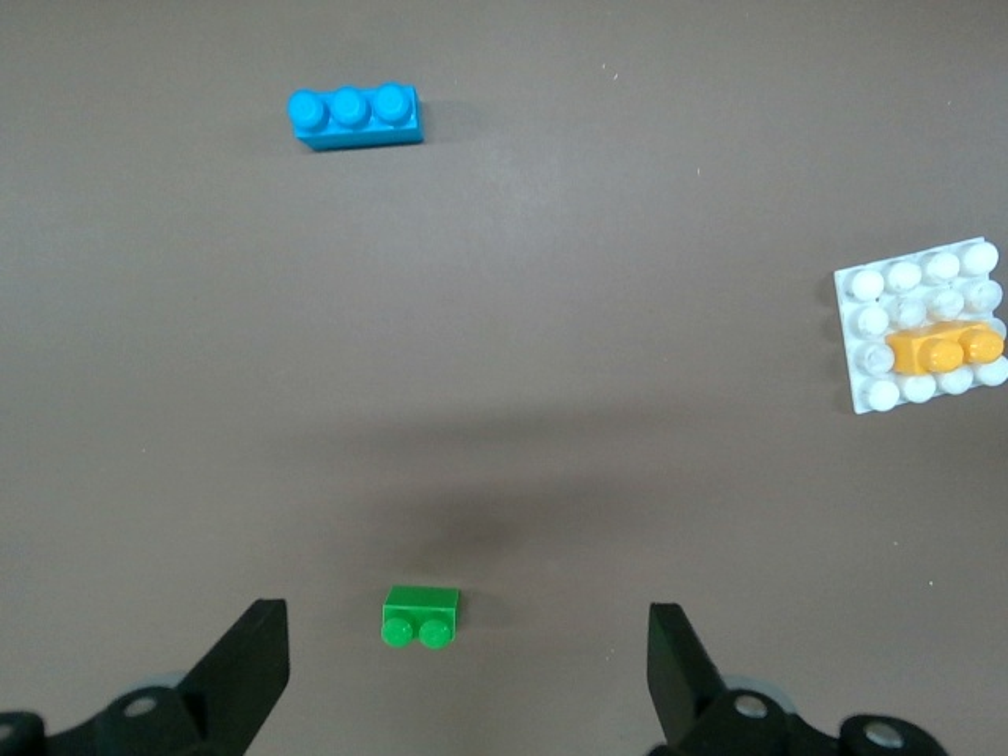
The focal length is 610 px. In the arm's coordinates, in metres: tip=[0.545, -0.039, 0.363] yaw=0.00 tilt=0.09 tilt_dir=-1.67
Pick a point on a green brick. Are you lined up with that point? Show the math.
Green brick: pixel (415, 613)
Where the gripper would land: (500, 380)
Gap right in the image ≈ -0.077 m
Gap up in the image ≈ -0.192 m
Image right, in the arm's axes = (cos(yaw), sin(yaw)) = (cos(0.00), sin(0.00)) = (1.000, 0.000)
Image up, in the arm's axes = (-sin(yaw), cos(yaw)) = (0.000, 1.000)
Move = gap right · image right + gap up · image up = -0.077 · (1.000, 0.000) + (-0.192) · (0.000, 1.000) = (-0.077, -0.192) m
Target = tip + move = (0.545, -0.039) + (-0.077, -0.192) = (0.468, -0.231) m
Length of the move = √((-0.077)² + (-0.192)²) = 0.207 m
Lined up (within 0.02 m)? 0.207 ≥ 0.02, so no
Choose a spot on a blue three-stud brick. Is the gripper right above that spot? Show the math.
Blue three-stud brick: pixel (352, 117)
Where the gripper would land: (500, 380)
Gap right in the image ≈ -0.104 m
Gap up in the image ≈ 0.208 m
Image right, in the arm's axes = (cos(yaw), sin(yaw)) = (cos(0.00), sin(0.00)) = (1.000, 0.000)
Image up, in the arm's axes = (-sin(yaw), cos(yaw)) = (0.000, 1.000)
Move = gap right · image right + gap up · image up = -0.104 · (1.000, 0.000) + 0.208 · (0.000, 1.000) = (-0.104, 0.208) m
Target = tip + move = (0.545, -0.039) + (-0.104, 0.208) = (0.441, 0.169) m
Length of the move = √((-0.104)² + 0.208²) = 0.233 m
Lined up (within 0.02 m)? 0.233 ≥ 0.02, so no
